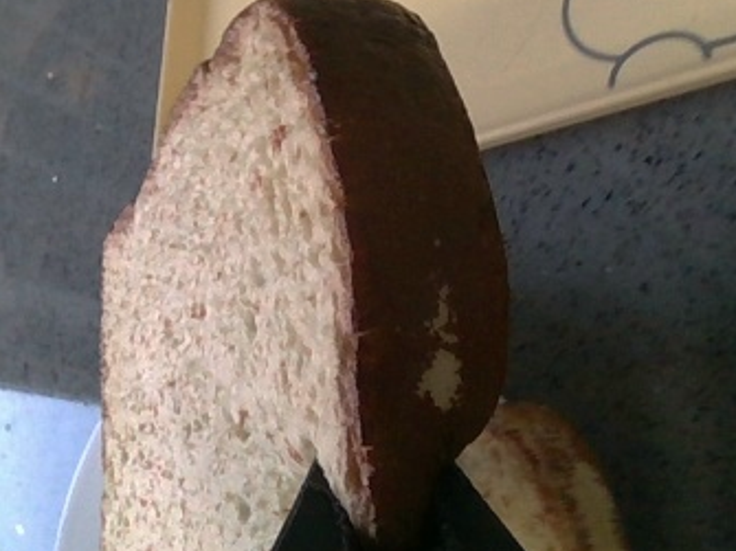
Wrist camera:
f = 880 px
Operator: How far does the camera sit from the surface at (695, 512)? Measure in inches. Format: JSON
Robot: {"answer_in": 8}
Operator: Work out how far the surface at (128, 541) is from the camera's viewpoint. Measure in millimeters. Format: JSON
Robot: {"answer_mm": 177}
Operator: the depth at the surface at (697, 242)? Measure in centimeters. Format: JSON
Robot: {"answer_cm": 23}
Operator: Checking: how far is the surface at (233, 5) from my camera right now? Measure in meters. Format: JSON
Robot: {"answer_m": 0.38}
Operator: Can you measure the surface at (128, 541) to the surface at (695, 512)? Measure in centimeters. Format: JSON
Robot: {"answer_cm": 13}
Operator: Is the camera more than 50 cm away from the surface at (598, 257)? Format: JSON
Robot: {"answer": false}
